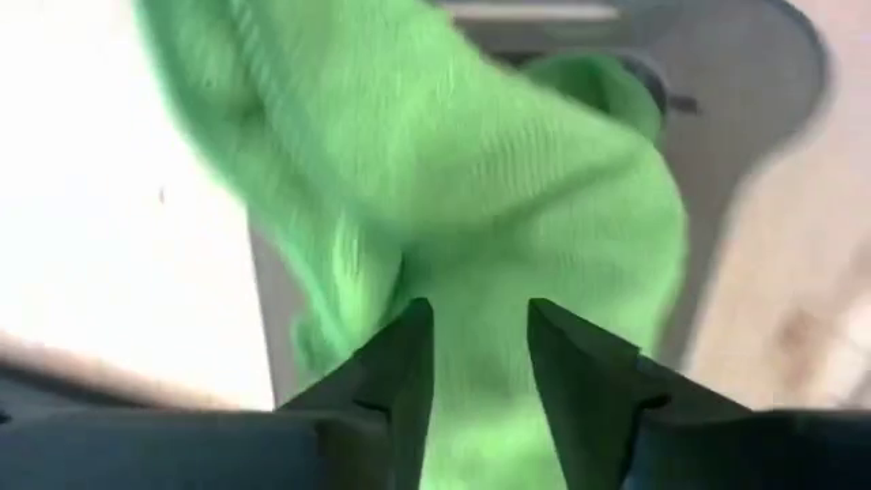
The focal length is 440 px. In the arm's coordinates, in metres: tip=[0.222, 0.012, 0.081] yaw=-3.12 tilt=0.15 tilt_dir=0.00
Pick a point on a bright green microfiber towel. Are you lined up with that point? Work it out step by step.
Bright green microfiber towel: at (467, 191)
Going straight down, the gripper lands at: (485, 284)
Gap right in the picture ≈ -0.006 m
Gap up in the picture ≈ 0.028 m
Picture right, in the arm's axes = (cos(yaw), sin(yaw)) = (cos(-3.12), sin(-3.12)) = (-1.000, -0.022)
Picture up, in the arm's axes = (-sin(yaw), cos(yaw)) = (0.022, -1.000)
Move = gap right · picture right + gap up · picture up = -0.006 · (-1.000, -0.022) + 0.028 · (0.022, -1.000) = (0.007, -0.028) m
New position = tip + move = (0.222, 0.012) + (0.007, -0.028) = (0.229, -0.016) m
Length of the move = √(0.007² + (-0.028)²) = 0.029 m
Lined up (within 0.02 m)? 0.029 ≥ 0.02, so no
